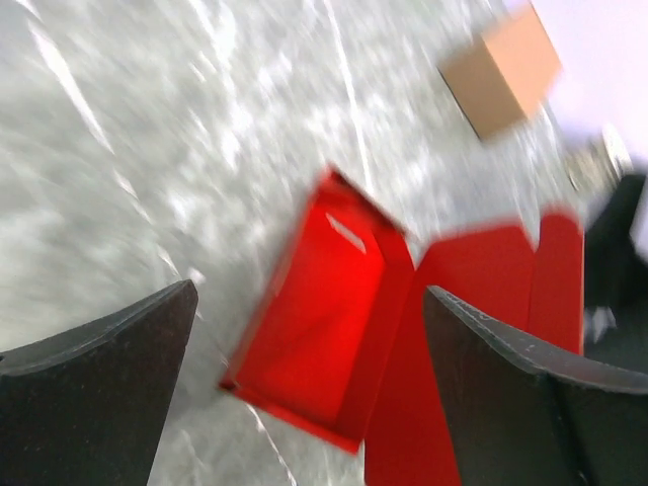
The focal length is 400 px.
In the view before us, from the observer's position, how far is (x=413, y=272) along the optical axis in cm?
27.1

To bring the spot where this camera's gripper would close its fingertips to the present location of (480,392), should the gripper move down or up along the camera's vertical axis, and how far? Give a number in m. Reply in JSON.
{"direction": "down", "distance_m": 0.017}

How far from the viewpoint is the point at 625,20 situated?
0.519 m

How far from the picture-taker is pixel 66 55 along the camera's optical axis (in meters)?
0.191

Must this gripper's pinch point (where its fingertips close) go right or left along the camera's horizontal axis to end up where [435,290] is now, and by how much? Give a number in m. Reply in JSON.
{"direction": "right", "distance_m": 0.045}

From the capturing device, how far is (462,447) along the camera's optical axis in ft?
0.350

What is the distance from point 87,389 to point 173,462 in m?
0.118

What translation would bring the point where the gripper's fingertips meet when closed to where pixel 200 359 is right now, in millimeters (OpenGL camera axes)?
(-54, -39, -47)

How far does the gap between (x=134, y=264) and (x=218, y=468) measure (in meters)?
0.105

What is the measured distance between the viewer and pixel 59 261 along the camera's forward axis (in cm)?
17.0

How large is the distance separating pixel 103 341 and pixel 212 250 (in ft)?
0.409

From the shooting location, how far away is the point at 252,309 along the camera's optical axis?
219 millimetres

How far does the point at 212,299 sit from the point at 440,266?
140mm

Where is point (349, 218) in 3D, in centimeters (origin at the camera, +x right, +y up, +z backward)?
(1.8, 1.9, -26.9)

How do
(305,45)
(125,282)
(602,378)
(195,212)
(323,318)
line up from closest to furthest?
(602,378)
(125,282)
(195,212)
(323,318)
(305,45)

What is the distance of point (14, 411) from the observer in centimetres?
6.4

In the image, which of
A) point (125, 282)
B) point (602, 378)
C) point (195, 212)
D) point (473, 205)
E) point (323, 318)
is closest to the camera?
point (602, 378)

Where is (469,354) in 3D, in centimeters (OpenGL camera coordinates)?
(3.8, -2.8, -10.1)

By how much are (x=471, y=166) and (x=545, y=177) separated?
17.1 centimetres

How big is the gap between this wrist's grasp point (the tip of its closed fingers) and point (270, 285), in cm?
8.3

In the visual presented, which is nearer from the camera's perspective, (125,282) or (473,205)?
(125,282)

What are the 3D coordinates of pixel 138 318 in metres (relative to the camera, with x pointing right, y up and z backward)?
(-0.049, -0.020, -0.105)

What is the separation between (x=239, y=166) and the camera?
0.235 m

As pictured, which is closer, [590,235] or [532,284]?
[532,284]

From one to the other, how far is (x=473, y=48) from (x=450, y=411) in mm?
360

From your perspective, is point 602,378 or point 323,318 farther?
point 323,318

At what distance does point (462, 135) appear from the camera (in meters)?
0.400
